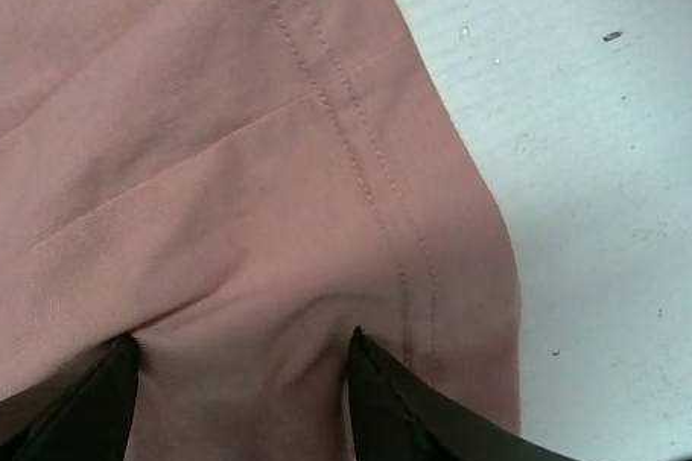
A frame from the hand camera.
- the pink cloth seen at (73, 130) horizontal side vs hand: left
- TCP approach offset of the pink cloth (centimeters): 3.8
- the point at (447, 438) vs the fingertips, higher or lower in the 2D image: lower
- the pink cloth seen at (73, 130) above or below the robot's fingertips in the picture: above
